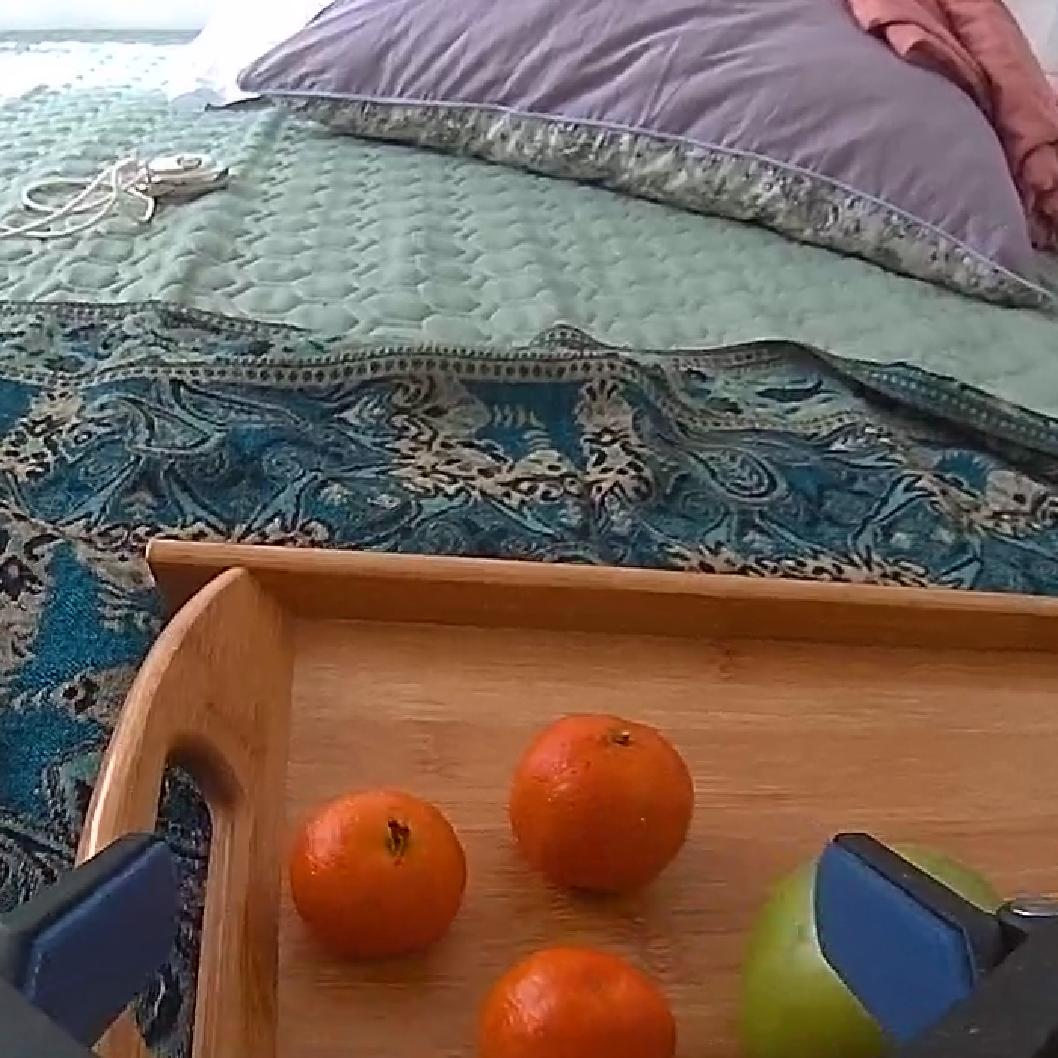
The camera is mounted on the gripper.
To correct an aim that landed on the large orange near (596,790) when the green apple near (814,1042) was the target, which way in the image should it move, right or left? -> right
Is more or less of the green apple found on the photo's right half than on its left half? -> more
Moving the wooden tray near (981,728) the least distance sideways to touch a side border, which border, left or right, would it touch? -> right
